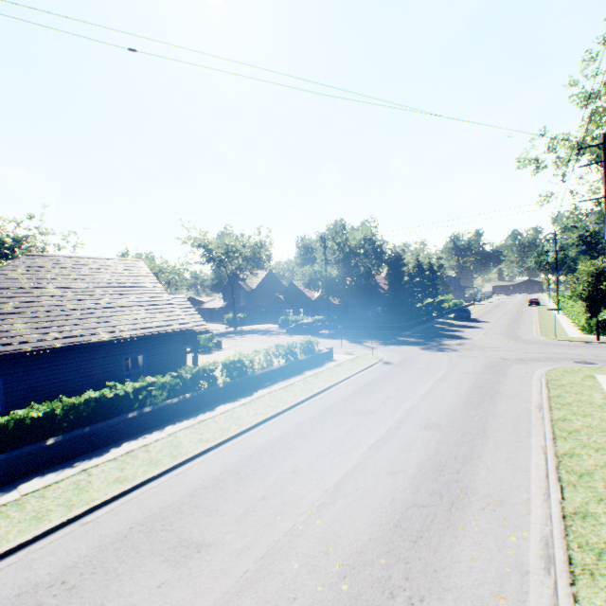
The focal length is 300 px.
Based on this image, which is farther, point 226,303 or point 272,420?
point 226,303

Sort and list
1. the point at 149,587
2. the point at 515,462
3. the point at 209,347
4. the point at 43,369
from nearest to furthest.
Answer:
1. the point at 149,587
2. the point at 515,462
3. the point at 43,369
4. the point at 209,347

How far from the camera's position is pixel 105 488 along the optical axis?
8008 mm

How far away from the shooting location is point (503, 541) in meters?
5.75

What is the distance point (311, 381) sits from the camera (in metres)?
16.9

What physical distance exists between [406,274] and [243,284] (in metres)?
36.5

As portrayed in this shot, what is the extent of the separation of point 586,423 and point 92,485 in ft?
49.7

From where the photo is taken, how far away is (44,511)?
7.21m

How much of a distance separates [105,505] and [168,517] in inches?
74.9

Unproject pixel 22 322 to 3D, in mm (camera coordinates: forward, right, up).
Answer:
(12000, -11119, -769)

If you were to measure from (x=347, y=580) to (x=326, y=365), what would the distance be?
50.8 feet

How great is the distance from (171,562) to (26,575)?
8.76 ft

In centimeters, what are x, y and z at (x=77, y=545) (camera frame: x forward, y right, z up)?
(625, -466, -501)

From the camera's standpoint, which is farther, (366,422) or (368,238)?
(368,238)

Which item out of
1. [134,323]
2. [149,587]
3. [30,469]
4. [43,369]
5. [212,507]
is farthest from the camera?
[134,323]

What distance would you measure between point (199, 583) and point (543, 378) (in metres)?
16.8

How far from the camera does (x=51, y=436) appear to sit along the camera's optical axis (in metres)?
9.95

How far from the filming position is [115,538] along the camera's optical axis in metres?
6.39

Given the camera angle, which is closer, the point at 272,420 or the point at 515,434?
the point at 515,434

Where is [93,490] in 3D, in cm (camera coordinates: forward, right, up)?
(792, -548, -491)

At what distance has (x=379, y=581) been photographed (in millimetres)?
5078

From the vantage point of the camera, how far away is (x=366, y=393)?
1459 centimetres

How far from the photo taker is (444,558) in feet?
17.9
